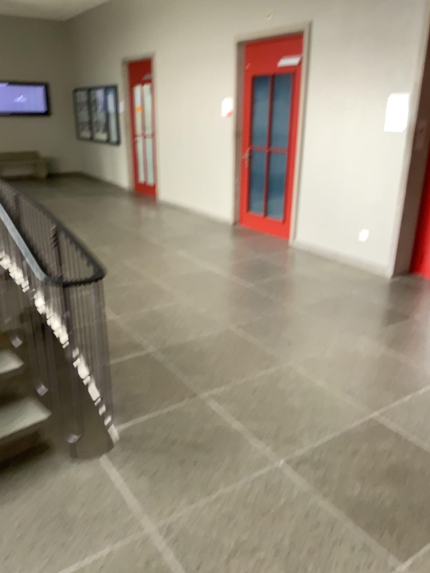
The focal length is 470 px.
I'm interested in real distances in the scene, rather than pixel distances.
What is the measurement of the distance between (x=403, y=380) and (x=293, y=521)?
1346 mm

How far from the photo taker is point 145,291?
174 inches

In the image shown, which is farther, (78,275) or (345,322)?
(345,322)

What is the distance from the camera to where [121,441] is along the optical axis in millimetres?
2436

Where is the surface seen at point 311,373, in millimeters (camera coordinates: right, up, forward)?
(634, -611, 3096)

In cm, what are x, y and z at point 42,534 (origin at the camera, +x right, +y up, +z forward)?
(-68, -101, 187)

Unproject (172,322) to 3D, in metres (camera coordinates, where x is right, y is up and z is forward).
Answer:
(-0.33, -0.34, 3.80)

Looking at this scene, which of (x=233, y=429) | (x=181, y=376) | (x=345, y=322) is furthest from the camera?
(x=345, y=322)

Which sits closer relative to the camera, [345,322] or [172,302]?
[345,322]

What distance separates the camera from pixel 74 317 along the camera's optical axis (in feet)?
9.30

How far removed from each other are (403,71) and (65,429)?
13.4 ft

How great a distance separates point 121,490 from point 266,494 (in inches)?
25.3

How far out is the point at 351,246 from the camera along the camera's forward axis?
4.99 metres

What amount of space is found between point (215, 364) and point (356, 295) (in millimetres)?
1807

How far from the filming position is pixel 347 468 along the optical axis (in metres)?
2.26

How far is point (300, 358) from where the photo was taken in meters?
3.29

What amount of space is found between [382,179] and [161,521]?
151 inches

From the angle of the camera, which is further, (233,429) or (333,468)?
(233,429)

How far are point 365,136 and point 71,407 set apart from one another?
3818mm

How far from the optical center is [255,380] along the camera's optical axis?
9.82 ft

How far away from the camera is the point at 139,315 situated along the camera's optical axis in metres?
3.91

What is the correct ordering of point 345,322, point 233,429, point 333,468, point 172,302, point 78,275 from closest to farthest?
point 333,468 < point 233,429 < point 78,275 < point 345,322 < point 172,302

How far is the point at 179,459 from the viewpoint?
2293mm
